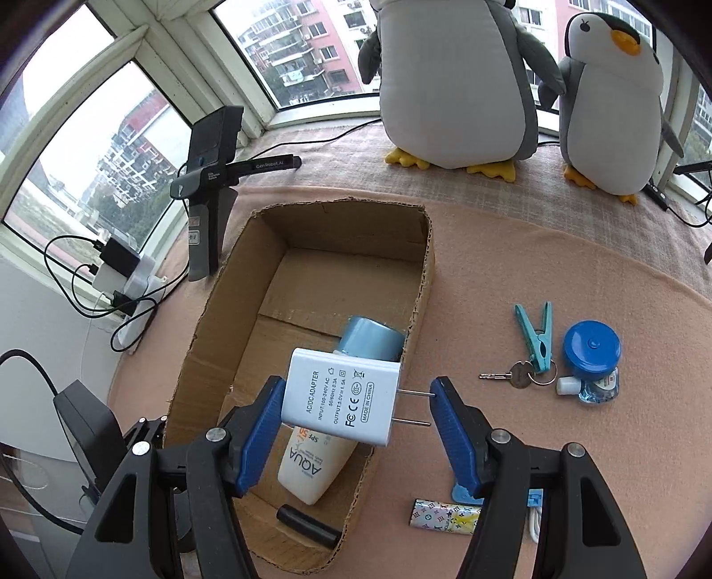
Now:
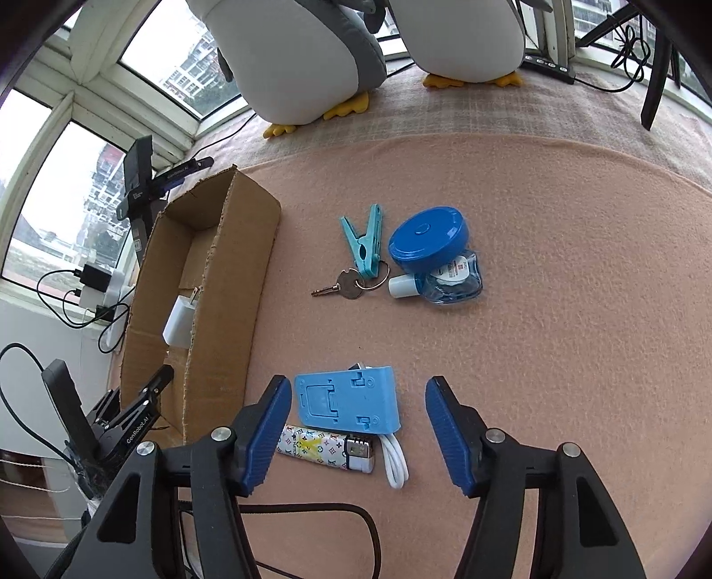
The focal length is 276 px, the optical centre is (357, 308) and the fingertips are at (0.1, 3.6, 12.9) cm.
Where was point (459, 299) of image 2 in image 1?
[600, 401]
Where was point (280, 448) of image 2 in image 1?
[423, 524]
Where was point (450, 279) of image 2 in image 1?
[604, 388]
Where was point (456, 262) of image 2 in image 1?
[609, 375]
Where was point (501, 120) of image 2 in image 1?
[625, 241]
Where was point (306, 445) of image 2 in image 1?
[462, 521]
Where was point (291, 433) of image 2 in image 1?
[445, 511]
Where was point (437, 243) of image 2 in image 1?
[608, 360]
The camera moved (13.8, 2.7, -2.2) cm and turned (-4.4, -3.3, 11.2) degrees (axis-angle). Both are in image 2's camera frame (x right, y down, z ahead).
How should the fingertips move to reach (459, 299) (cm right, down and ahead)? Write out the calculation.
Same point in image 1: (600, 401)
Lens distortion: too large to triangulate
Estimated depth ≈ 14.4 cm
Right of the camera ≈ 5.6 cm
Down from the camera ≈ -0.5 cm
Offset = (right, down, depth) - fingertips = (5.6, -0.5, 14.4) - (0.1, 3.6, 12.9) = (5.5, -4.1, 1.5) cm
Between the fingers? no
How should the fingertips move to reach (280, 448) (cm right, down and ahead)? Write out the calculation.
Same point in image 1: (423, 524)
Lens distortion: too large to triangulate
Estimated depth ≈ 17.0 cm
Right of the camera ≈ -5.4 cm
Down from the camera ≈ 9.8 cm
Offset = (right, down, depth) - fingertips = (-5.4, 9.8, 17.0) - (0.1, 3.6, 12.9) = (-5.5, 6.2, 4.1) cm
Between the fingers? no
